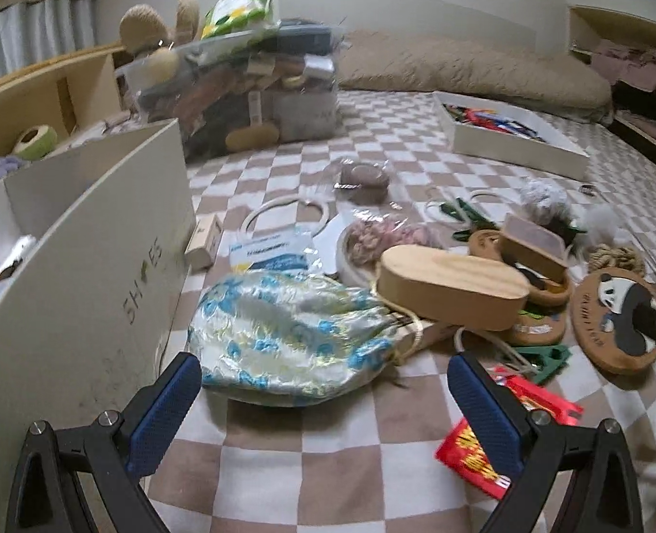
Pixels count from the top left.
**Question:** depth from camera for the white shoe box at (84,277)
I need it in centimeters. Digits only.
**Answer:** 9.1

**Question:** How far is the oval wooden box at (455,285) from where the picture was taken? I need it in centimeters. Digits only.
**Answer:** 14.3

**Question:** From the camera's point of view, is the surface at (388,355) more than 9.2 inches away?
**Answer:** No.

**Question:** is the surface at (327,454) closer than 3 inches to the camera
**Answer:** No.

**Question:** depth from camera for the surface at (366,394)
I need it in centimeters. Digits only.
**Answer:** 14.3

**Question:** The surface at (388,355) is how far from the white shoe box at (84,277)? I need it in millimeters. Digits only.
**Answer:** 144

